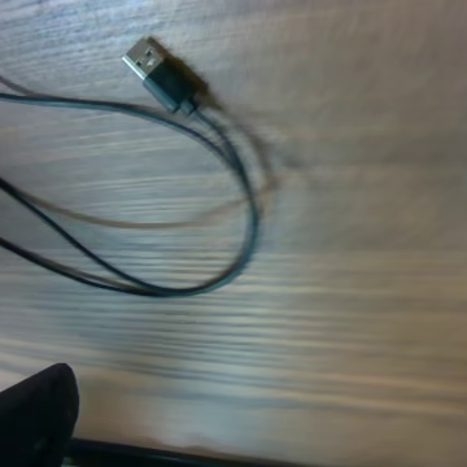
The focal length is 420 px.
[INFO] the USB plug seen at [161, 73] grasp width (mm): 17
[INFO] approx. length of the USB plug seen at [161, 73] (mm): 36
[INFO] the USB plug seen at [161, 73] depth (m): 0.174
